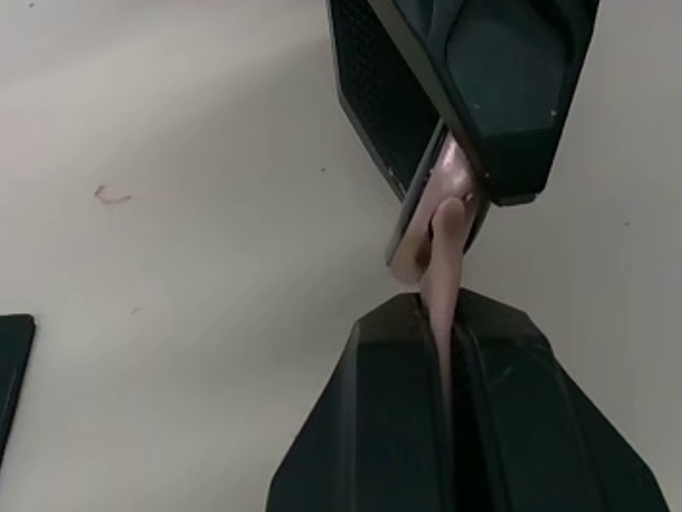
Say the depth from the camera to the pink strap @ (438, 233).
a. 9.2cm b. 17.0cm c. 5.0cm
a. 9.2cm

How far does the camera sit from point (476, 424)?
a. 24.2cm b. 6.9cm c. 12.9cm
b. 6.9cm

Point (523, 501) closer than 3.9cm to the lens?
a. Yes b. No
b. No

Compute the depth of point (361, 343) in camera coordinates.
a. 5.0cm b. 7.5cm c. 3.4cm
b. 7.5cm

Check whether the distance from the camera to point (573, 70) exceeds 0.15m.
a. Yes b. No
b. No

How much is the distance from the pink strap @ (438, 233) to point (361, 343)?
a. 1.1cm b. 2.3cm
b. 2.3cm

